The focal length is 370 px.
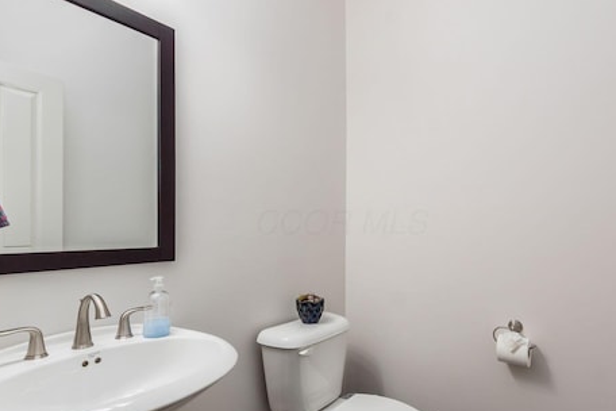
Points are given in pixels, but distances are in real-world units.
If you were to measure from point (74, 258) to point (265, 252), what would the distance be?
67 centimetres

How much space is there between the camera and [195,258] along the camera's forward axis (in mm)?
1300

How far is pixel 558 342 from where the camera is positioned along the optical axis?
128 cm

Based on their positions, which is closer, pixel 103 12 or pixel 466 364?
pixel 103 12

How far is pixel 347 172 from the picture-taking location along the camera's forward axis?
196 cm

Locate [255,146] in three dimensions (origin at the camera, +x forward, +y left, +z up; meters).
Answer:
(1.51, 0.20, 0.23)

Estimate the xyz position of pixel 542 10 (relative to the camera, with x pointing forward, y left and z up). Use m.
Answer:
(1.38, -0.92, 0.76)

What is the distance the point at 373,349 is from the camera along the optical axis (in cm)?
181

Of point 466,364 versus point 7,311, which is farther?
point 466,364

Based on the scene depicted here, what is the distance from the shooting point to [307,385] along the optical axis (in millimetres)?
1380

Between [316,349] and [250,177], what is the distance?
726mm

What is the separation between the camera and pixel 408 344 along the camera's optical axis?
168 cm

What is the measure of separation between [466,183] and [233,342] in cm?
116

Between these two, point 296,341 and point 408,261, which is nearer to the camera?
point 296,341

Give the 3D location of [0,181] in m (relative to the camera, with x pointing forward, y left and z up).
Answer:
(0.95, 0.73, 0.05)

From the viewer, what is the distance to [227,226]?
1405 mm

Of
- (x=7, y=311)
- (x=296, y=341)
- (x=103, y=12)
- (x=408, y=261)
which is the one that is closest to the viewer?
(x=7, y=311)

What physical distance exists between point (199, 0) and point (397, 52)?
0.92m

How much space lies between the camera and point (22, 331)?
35.0 inches

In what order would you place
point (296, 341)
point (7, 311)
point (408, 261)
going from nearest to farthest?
1. point (7, 311)
2. point (296, 341)
3. point (408, 261)

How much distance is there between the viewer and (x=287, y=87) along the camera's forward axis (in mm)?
1653

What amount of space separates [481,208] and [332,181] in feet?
2.40

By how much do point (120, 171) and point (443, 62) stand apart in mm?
1370
